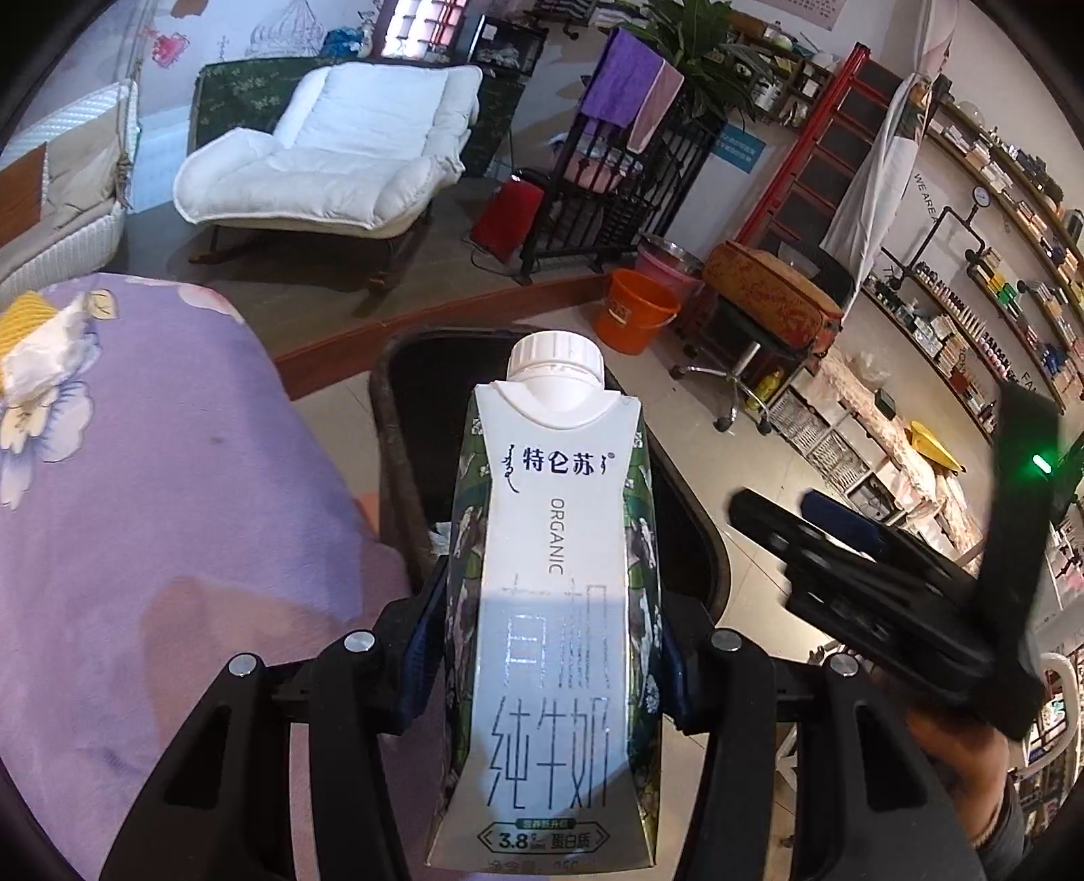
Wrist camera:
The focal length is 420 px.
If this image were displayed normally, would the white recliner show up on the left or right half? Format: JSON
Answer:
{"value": "left"}
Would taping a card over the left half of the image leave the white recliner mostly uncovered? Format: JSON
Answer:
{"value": "no"}
